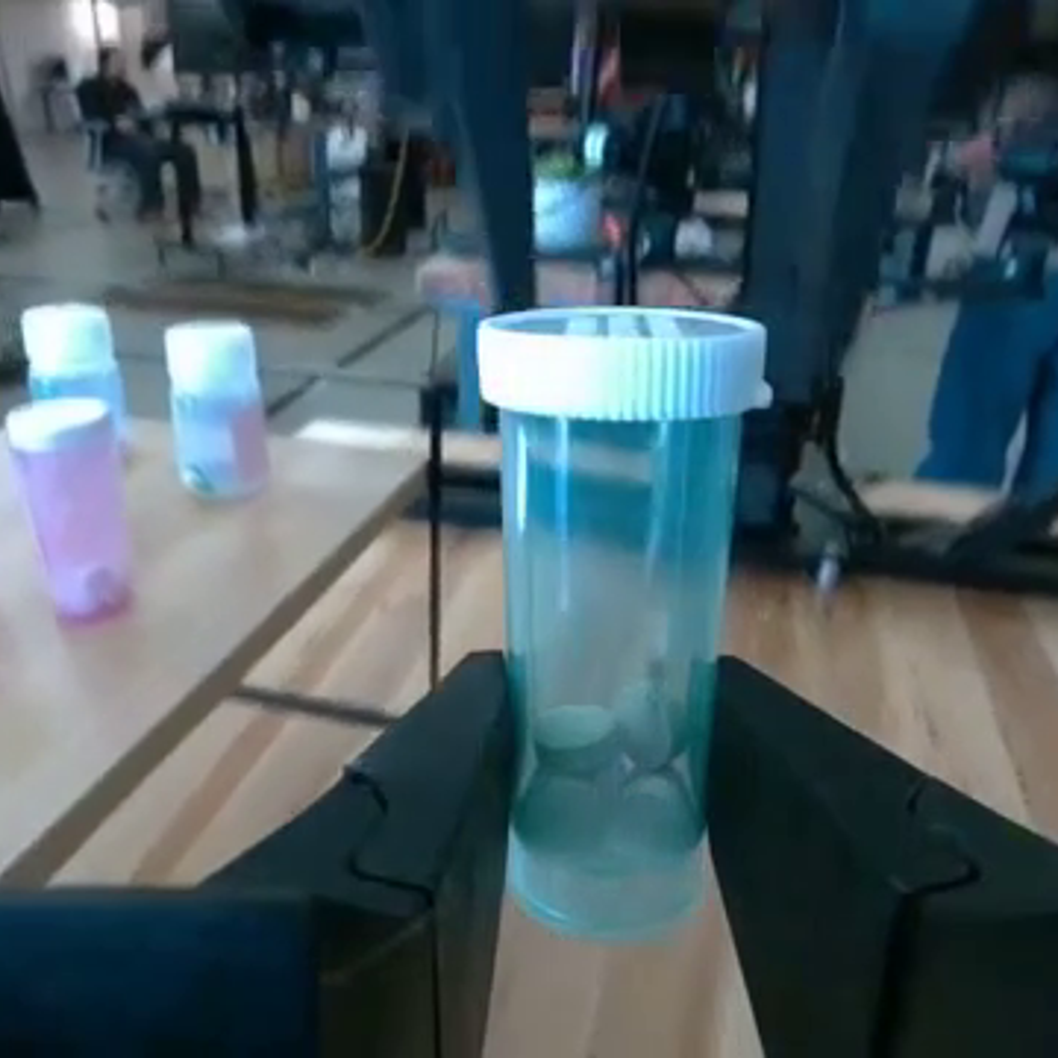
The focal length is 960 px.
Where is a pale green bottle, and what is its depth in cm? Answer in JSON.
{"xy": [612, 615], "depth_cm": 9.0}
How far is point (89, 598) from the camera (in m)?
0.28
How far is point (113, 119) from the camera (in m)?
5.20
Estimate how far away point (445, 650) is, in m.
0.54
